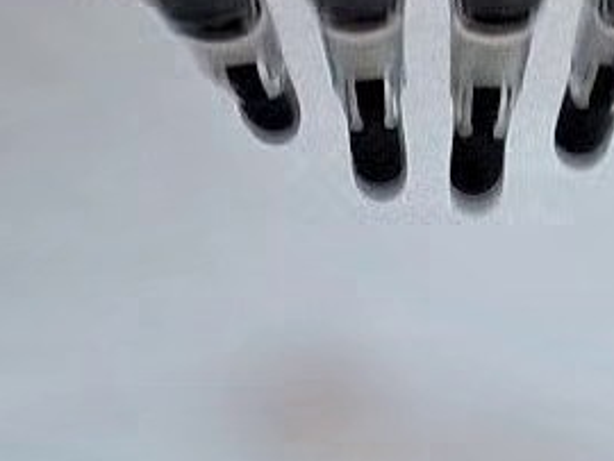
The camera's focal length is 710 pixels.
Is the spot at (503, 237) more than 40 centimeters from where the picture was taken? yes
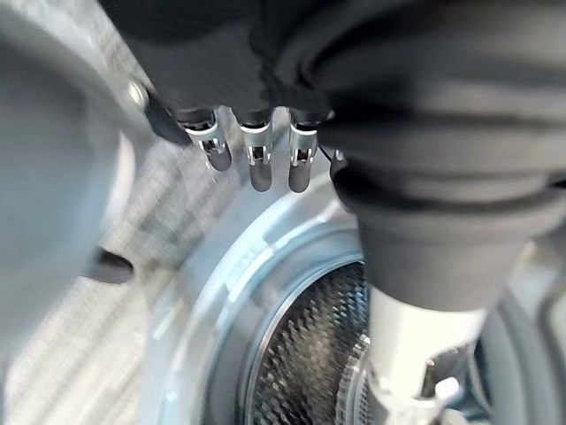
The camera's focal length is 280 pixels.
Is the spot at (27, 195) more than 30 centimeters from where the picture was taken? no
